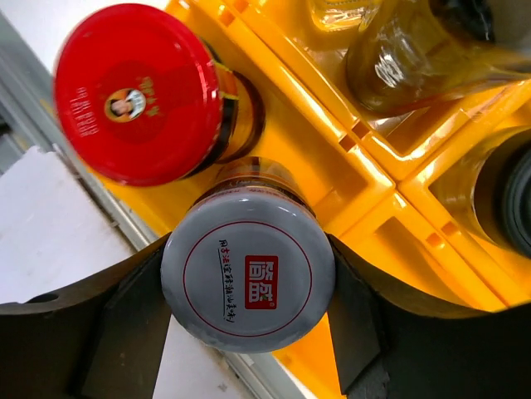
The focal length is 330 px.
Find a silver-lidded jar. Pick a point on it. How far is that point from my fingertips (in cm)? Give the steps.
Where the fingertips would meet: at (251, 240), depth ≈ 14.9 cm
Silver-lidded jar: at (247, 270), depth ≈ 10.7 cm
Ahead = object depth − fingertip depth = 10.7 − 14.9 = -4.2 cm
Right of the fingertips ≈ 0.0 cm
Down from the fingertips ≈ 0.5 cm
Total distance = √(ahead² + right² + down²) = √((-4.2)² + 0.0² + 0.5²) = 4.2 cm
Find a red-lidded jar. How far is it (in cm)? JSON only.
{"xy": [137, 91], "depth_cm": 11.5}
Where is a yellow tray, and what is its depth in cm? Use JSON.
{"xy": [299, 159], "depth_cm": 24.4}
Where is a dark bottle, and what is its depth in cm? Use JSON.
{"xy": [406, 62], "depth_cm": 12.8}
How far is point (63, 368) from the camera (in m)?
0.062
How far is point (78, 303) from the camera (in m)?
0.069
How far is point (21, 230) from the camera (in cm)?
28.7
